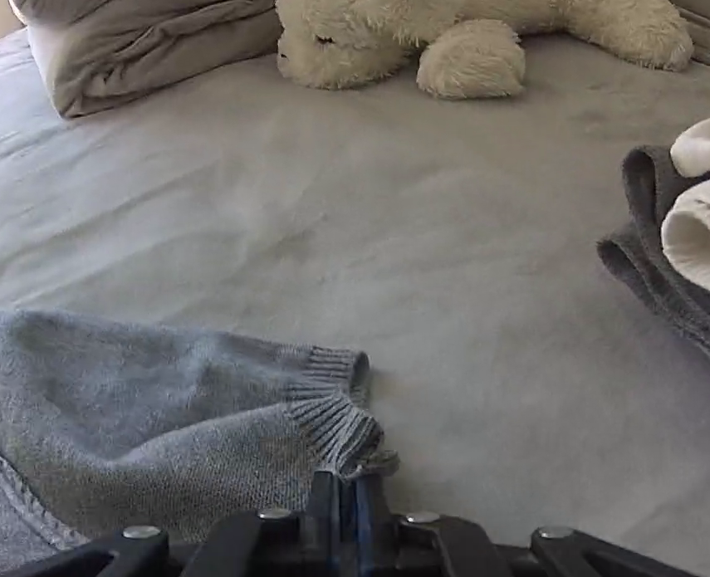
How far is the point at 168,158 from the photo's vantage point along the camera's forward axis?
39.1 cm

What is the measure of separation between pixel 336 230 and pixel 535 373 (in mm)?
127

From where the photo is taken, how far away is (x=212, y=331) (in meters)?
0.249

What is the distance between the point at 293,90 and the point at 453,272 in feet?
0.827

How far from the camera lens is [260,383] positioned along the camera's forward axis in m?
0.216

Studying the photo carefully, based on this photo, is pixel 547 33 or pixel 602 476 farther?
pixel 547 33

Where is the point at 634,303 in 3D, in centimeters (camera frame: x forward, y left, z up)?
(23.5, -11.5, -0.5)

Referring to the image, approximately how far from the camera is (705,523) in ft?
0.509

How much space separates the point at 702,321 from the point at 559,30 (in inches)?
14.37

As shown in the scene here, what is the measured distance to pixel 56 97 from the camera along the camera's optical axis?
20.04 inches

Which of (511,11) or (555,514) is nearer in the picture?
(555,514)

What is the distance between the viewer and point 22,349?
0.239 metres

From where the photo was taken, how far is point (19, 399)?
0.710 ft

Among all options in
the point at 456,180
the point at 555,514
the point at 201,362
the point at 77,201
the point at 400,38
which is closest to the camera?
the point at 555,514

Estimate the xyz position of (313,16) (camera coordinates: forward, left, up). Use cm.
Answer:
(42.5, 3.0, 20.3)

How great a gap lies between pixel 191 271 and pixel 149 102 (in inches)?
11.13

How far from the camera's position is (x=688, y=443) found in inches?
7.06
